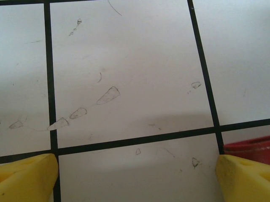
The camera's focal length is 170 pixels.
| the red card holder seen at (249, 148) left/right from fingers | right by 6.1 cm |
